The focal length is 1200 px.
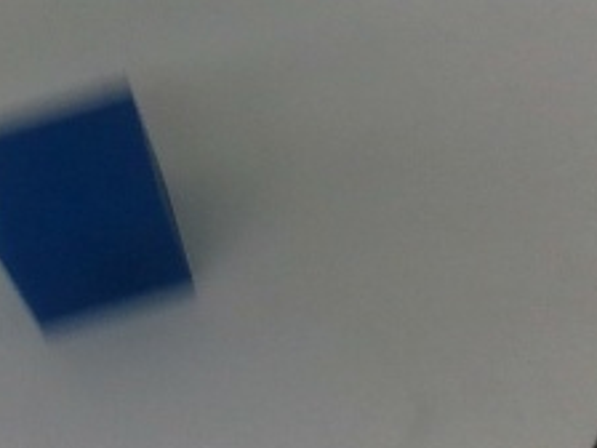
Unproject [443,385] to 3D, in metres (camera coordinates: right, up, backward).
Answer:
(0.041, -0.046, -0.350)

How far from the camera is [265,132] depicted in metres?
0.412

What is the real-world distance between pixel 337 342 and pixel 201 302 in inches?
1.77

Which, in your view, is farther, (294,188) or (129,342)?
(294,188)

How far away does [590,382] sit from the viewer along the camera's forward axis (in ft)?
1.135

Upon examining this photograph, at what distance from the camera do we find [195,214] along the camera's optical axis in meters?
0.396

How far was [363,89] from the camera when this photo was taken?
0.418 m

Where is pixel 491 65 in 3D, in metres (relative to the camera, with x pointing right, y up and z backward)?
(0.065, 0.054, -0.418)

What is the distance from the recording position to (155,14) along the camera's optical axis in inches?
17.81

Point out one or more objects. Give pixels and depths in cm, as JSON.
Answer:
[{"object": "blue cube", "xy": [83, 206], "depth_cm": 33.8}]

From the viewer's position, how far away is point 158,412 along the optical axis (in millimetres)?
355

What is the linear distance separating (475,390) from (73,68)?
0.633 ft

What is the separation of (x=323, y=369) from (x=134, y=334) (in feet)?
0.197

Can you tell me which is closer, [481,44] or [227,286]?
[227,286]

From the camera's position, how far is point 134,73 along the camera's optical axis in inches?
17.13

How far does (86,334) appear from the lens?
14.70 inches

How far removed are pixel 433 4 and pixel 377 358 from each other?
145 mm

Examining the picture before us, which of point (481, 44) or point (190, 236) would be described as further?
point (481, 44)
